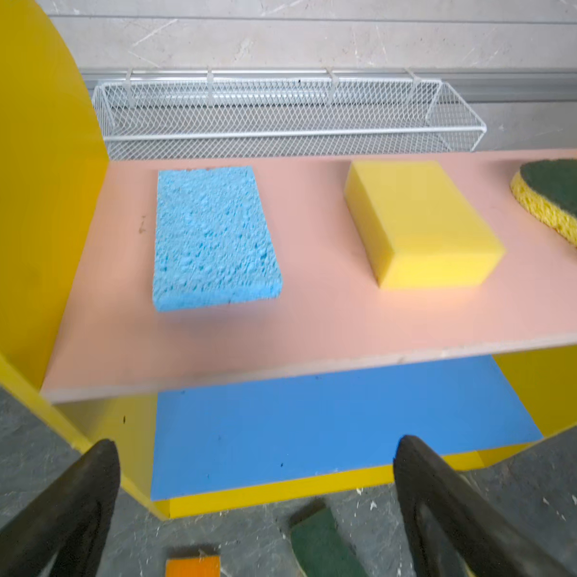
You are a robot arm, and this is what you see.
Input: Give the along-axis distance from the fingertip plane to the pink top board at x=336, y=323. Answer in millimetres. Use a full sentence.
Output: Moving straight along its axis, the tool tip reaches the level of the pink top board at x=336, y=323 after 94mm.
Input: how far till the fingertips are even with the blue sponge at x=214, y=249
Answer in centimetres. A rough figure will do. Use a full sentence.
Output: Depth-wise, along the approach, the blue sponge at x=214, y=249 lies in front of the fingers by 13cm.
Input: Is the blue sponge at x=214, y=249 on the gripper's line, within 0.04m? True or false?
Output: True
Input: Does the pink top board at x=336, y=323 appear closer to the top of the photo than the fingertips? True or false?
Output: True.
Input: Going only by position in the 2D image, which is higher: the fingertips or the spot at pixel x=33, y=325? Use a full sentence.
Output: In the 2D image, the spot at pixel x=33, y=325 appears higher than the fingertips.
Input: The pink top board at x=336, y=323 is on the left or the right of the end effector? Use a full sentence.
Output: From the hand's current position, the pink top board at x=336, y=323 is to the right.
